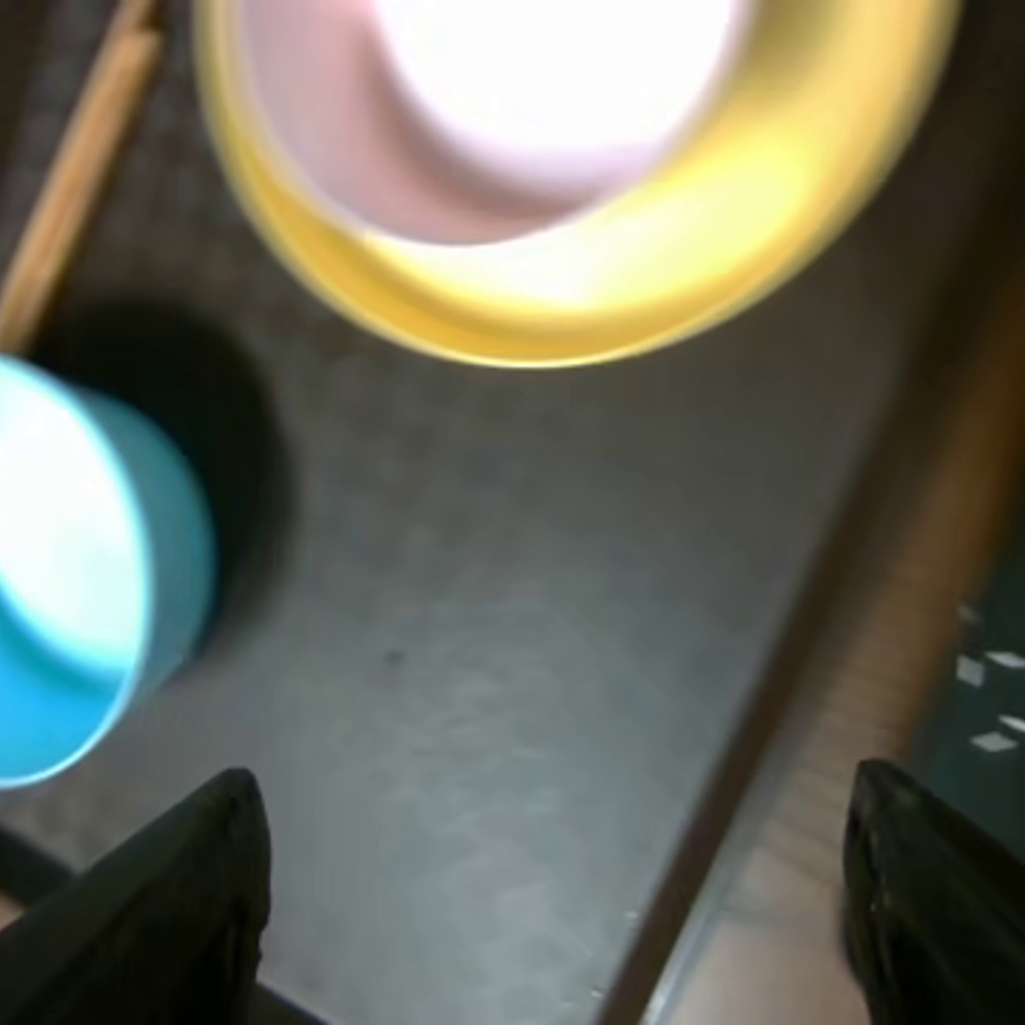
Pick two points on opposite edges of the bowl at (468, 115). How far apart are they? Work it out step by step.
Real size ~ 10.6 cm
Opposite edges: (260, 122), (698, 122)
Apparent size = 698 - 260 = 438 px
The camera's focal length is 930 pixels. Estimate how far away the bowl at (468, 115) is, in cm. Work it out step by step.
Distance from the camera = focal length * real size / apparent size = 930 * 10.6 / 438 = 22.5 cm
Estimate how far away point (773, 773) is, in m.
0.242
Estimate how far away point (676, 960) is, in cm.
25.6
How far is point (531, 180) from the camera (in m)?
0.241
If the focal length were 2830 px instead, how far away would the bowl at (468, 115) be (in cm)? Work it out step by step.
Distance from the camera = focal length * real size / apparent size = 2830 * 10.6 / 438 = 68.5 cm
